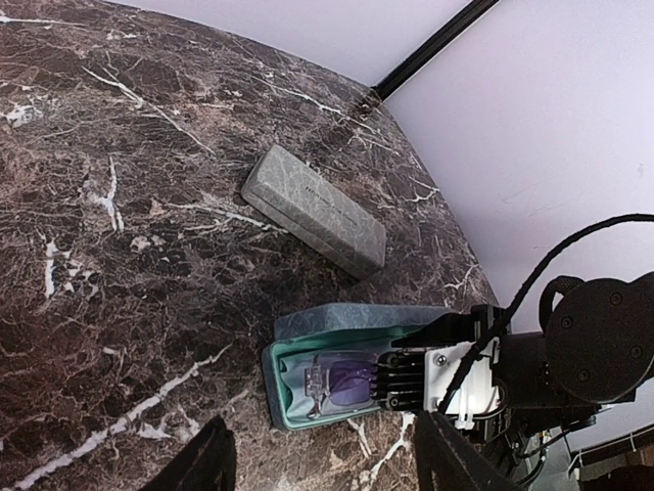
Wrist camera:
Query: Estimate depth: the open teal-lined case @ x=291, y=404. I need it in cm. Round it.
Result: 23 cm
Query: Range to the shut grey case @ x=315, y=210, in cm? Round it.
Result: 33 cm
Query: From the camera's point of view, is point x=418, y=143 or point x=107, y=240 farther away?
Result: point x=418, y=143
